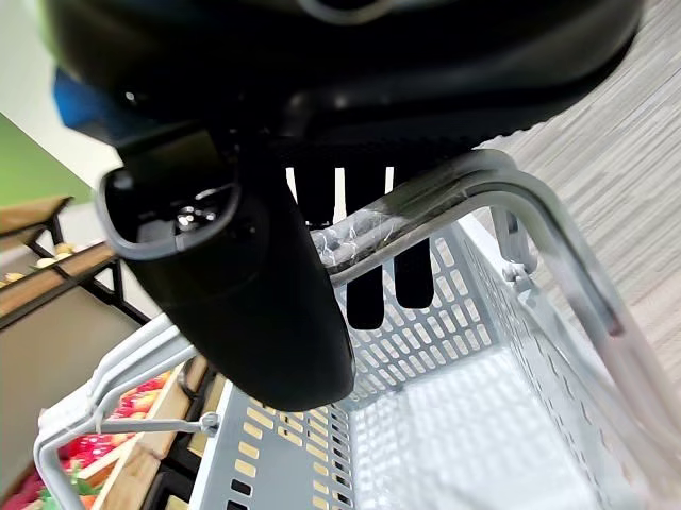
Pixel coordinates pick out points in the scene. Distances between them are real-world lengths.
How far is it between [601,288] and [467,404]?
295 mm

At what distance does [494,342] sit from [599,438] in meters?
0.20

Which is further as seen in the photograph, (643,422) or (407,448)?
(407,448)

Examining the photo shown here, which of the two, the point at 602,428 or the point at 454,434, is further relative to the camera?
the point at 454,434

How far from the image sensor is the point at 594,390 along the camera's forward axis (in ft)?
0.40

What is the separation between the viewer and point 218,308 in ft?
0.20

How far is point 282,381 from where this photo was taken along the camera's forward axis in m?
0.08

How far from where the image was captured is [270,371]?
7.7 cm

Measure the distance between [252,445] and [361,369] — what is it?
157 mm

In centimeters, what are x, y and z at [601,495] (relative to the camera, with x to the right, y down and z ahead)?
(18.7, 16.6, 22.6)

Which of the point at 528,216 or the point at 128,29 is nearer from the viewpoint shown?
the point at 128,29

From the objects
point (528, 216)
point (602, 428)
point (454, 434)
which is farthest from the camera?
point (454, 434)

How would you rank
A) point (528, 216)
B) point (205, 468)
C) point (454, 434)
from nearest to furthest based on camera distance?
point (528, 216) < point (205, 468) < point (454, 434)

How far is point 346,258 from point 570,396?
0.17 m

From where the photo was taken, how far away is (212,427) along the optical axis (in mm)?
262

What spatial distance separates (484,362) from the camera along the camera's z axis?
354 mm

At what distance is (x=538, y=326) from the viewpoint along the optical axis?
0.544ft

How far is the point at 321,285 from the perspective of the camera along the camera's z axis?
72mm

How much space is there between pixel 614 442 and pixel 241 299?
170 millimetres

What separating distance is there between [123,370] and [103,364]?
1.0 centimetres

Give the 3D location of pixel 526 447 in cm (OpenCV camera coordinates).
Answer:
(16.7, 16.5, 28.8)

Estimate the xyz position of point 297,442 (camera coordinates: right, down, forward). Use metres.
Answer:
(-0.044, 0.183, 0.330)

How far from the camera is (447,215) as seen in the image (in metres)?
0.08
